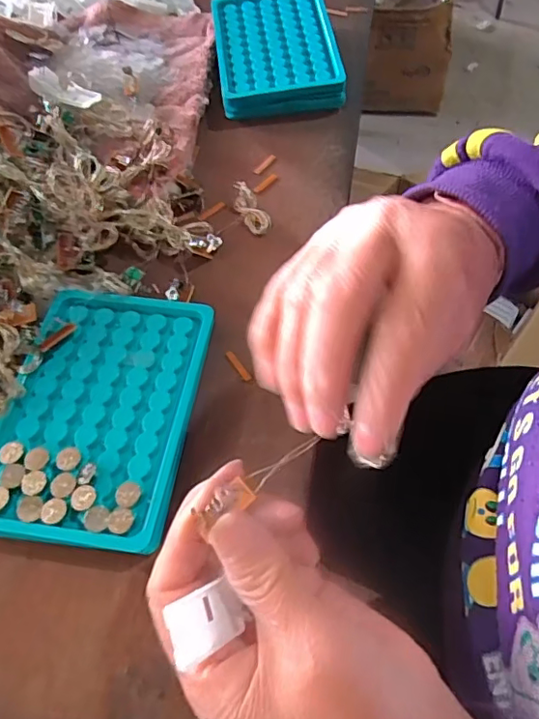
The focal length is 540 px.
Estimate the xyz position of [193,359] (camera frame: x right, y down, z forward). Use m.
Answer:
(-0.041, -0.002, 0.311)

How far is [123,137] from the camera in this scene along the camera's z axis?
39.1cm

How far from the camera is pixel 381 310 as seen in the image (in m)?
0.171

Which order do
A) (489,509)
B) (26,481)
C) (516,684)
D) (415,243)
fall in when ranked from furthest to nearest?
(489,509), (26,481), (516,684), (415,243)

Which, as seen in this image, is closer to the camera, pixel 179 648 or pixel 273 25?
pixel 179 648

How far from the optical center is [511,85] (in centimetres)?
152.6

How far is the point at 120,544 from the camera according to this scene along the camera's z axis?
265mm

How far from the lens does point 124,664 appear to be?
0.859 ft

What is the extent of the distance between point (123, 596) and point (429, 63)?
141.0cm

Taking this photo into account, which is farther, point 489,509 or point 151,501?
point 489,509

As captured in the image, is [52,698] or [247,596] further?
[52,698]

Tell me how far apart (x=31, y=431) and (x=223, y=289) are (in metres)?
0.132

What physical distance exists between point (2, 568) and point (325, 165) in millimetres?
311

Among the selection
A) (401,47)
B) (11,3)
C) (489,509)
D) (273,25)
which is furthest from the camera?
(401,47)

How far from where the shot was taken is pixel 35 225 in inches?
12.91

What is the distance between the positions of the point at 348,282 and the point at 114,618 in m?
0.195

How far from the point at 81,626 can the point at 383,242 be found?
218 mm

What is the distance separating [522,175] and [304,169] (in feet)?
0.586

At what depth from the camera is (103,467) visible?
0.282m

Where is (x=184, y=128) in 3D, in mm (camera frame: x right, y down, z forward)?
(-63, -177, 396)

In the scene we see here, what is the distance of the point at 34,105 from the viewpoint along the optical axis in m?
0.376

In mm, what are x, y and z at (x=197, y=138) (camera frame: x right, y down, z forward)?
(-54, -171, 402)

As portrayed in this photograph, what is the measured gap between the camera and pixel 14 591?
0.278 meters
